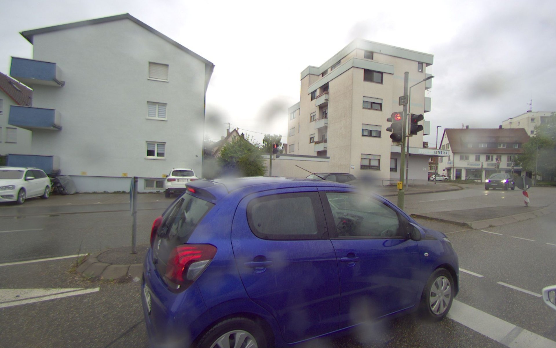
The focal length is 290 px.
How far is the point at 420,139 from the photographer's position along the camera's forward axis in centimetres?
3465

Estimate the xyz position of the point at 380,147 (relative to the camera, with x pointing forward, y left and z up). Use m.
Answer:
(30.49, -10.72, 2.90)

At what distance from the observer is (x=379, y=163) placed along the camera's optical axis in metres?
30.6

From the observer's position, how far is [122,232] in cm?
1896

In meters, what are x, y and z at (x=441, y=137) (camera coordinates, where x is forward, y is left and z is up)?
(74.32, -42.14, 9.62)

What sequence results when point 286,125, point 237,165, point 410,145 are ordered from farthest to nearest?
point 286,125, point 410,145, point 237,165

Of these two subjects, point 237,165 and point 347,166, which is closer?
point 237,165

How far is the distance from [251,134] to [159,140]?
654cm

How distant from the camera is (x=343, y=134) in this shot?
30348 mm

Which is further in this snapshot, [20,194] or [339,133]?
[339,133]

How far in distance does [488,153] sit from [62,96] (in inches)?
3106

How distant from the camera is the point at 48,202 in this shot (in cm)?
1188

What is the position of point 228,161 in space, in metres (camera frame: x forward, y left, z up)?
(17.72, 3.23, 0.84)

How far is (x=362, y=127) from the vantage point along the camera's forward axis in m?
30.1

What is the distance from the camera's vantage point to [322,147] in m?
33.9

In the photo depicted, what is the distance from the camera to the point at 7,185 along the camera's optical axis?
11043 mm

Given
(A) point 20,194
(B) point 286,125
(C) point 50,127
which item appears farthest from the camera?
(B) point 286,125

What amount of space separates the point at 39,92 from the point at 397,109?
2065 cm

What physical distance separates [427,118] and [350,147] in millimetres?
12860

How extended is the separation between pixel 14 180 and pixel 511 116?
311 ft

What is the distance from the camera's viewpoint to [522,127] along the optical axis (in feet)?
225

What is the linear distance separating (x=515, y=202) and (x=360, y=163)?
1727 cm

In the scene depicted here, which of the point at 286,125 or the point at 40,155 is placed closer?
the point at 40,155
